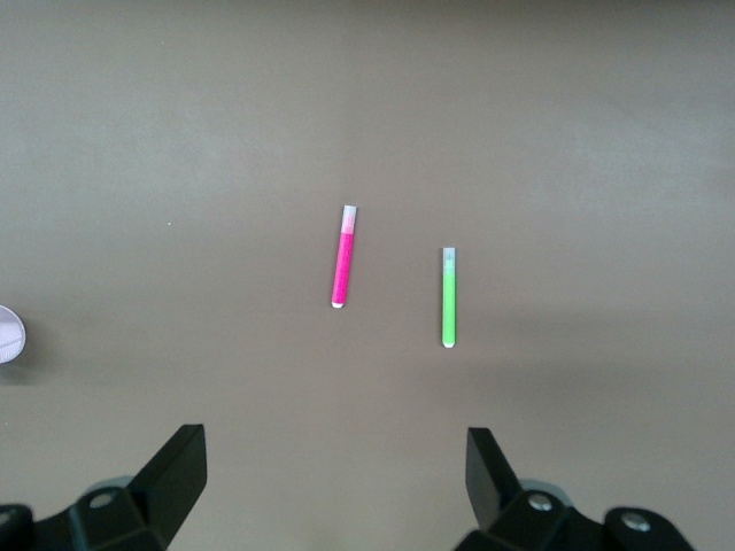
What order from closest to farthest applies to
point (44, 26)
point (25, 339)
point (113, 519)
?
point (113, 519) < point (44, 26) < point (25, 339)

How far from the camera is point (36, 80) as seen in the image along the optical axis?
1.809 feet

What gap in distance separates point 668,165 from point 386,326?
1.377ft

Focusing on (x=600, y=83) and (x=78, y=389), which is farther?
(x=78, y=389)

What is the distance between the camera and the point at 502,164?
56.6cm

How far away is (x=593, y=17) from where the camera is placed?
1.781 feet

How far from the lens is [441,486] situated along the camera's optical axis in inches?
24.53

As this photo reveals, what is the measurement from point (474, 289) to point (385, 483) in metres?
0.30

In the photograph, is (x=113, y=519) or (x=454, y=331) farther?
(x=454, y=331)

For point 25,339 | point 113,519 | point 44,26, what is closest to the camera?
point 113,519

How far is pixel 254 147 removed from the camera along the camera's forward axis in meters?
0.56

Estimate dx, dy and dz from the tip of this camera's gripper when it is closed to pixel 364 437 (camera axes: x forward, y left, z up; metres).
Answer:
(0.449, -0.003, -0.162)

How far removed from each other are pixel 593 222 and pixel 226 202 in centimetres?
47.5

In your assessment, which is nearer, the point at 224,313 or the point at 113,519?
the point at 113,519

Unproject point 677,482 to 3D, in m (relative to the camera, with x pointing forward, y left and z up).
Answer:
(0.621, -0.433, -0.290)

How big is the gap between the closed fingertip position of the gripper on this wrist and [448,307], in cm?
43.6

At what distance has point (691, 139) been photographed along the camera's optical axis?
56.2cm

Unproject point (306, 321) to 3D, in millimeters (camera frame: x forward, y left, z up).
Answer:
(592, 85, -59)

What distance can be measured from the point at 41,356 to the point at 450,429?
56.6 centimetres

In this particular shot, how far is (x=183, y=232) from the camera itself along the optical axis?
1.890 feet

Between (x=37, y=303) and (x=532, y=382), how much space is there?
26.55 inches

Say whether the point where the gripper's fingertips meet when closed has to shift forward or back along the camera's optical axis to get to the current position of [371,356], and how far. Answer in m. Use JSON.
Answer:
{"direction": "forward", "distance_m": 0.435}

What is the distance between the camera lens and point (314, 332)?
594mm

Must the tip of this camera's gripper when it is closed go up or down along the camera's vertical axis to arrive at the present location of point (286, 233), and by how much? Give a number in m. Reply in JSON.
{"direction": "up", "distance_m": 0.116}

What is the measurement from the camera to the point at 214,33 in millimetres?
545

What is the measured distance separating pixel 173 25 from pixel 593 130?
54.0 centimetres

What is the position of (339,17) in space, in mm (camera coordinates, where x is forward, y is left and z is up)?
(542, 38, 319)
